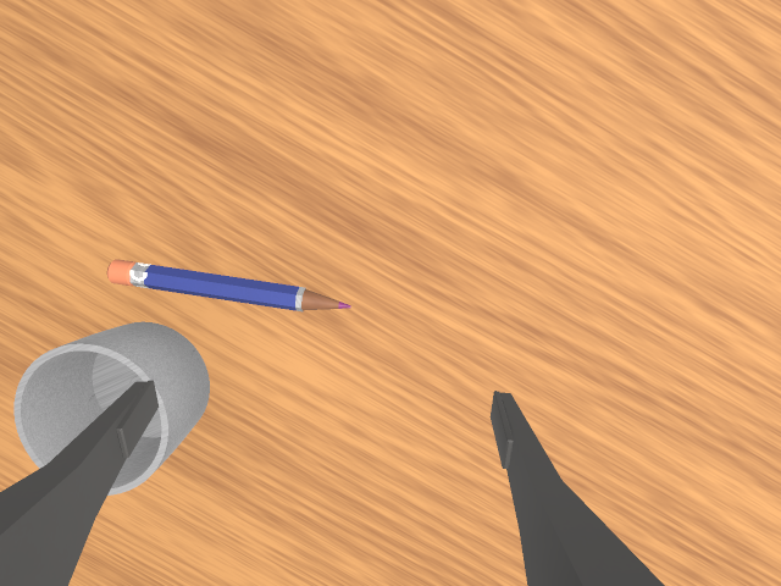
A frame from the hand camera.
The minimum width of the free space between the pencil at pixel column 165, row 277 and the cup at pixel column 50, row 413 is 0.013 meters.
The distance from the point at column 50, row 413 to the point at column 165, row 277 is 0.060 meters.
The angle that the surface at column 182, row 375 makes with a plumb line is 3°.
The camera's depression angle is 78°.
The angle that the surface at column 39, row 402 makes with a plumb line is 2°.
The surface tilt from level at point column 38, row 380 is 89°.
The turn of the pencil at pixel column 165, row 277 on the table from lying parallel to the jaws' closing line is 6°.
